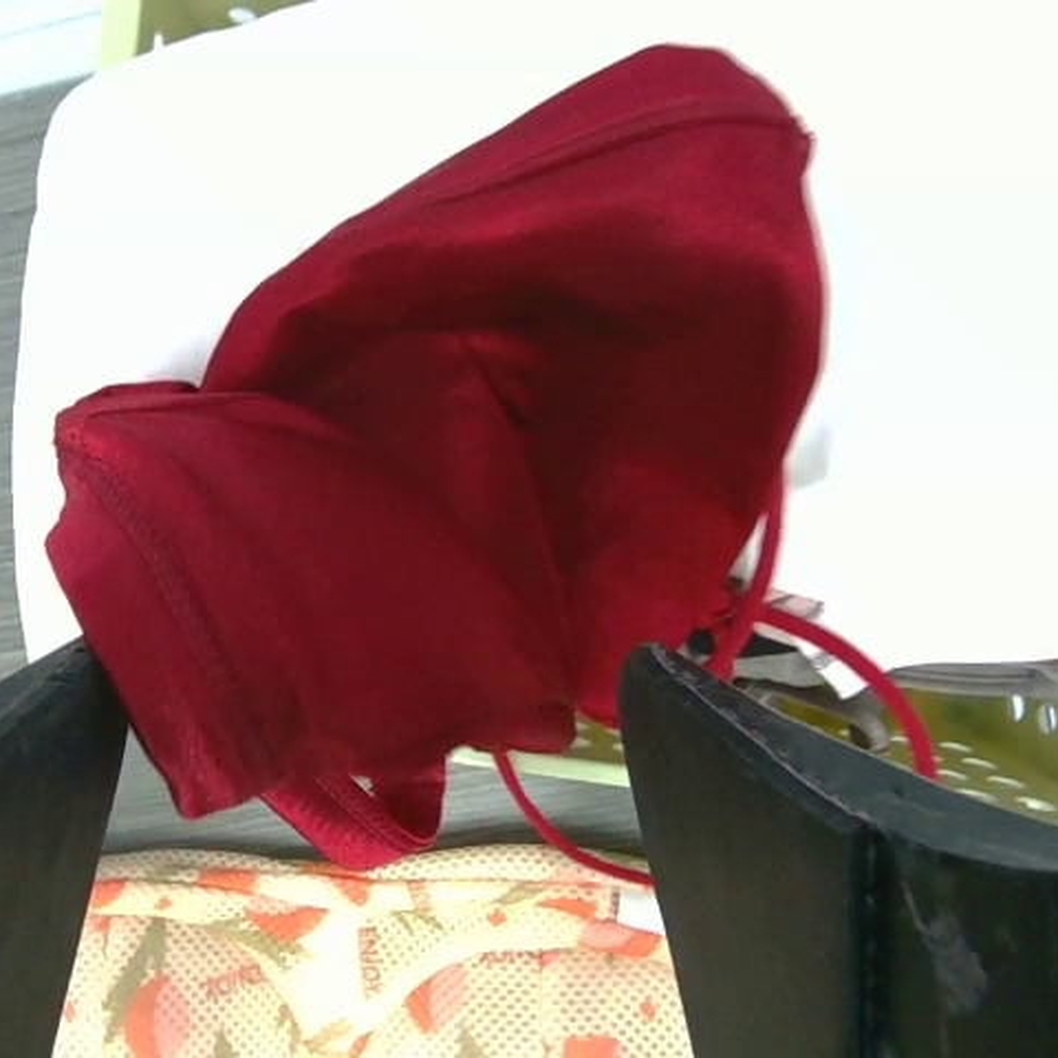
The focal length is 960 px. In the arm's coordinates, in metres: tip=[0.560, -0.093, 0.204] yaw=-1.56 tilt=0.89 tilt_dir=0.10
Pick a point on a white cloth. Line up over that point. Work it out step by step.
White cloth: at (1041, 516)
Where the gripper would land: (370, 656)
Error right in the image ≈ 0.132 m
Error up in the image ≈ 0.023 m
Image right, in the arm's axes = (cos(yaw), sin(yaw)) = (cos(-1.56), sin(-1.56)) = (0.011, -1.000)
Image up, in the arm's axes = (-sin(yaw), cos(yaw)) = (1.000, 0.011)
Move = error right · image right + error up · image up = 0.132 · (0.011, -1.000) + 0.023 · (1.000, 0.011) = (0.024, -0.132) m
New position = tip + move = (0.560, -0.093) + (0.024, -0.132) = (0.584, -0.225) m
Distance to move = √(0.024² + (-0.132)²) = 0.134 m
Already lined up (within 0.02 m)? 0.134 ≥ 0.02, so no
